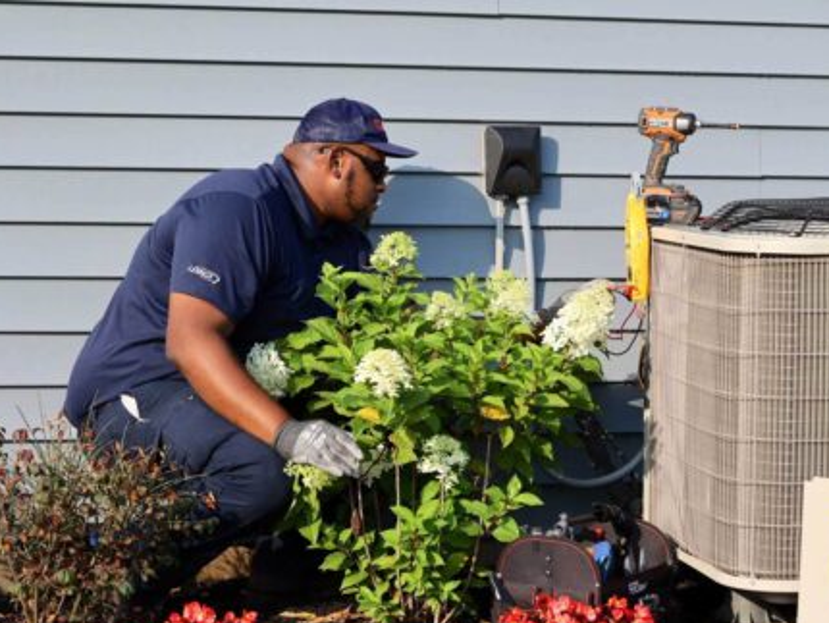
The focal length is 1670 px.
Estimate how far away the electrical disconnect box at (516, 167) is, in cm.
504.7
